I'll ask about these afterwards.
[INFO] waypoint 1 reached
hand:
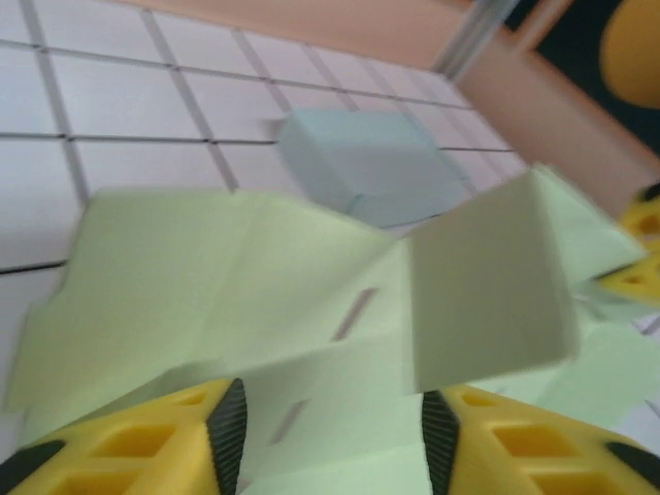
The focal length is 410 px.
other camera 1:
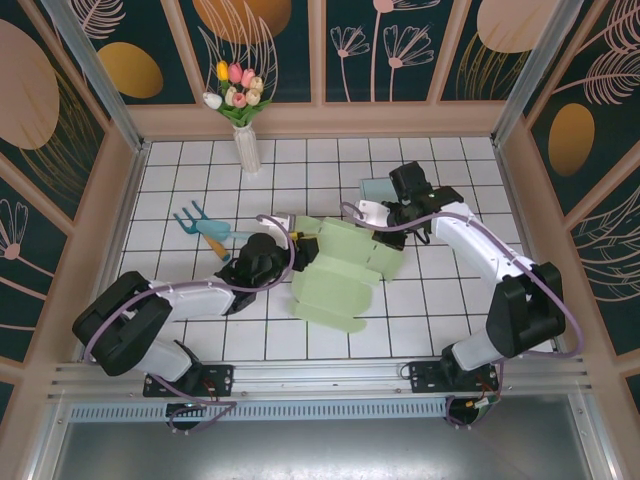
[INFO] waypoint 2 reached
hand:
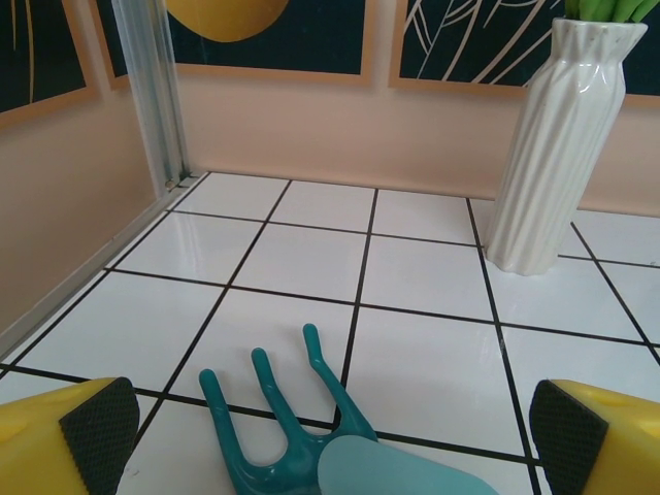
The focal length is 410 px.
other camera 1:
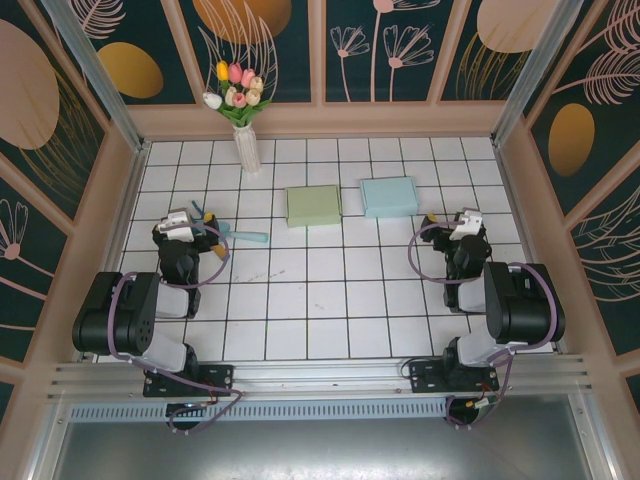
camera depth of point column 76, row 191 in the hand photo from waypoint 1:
24.4 cm.
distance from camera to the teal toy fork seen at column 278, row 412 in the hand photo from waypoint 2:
21.9 cm.
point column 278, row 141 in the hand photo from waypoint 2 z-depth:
49.4 cm.
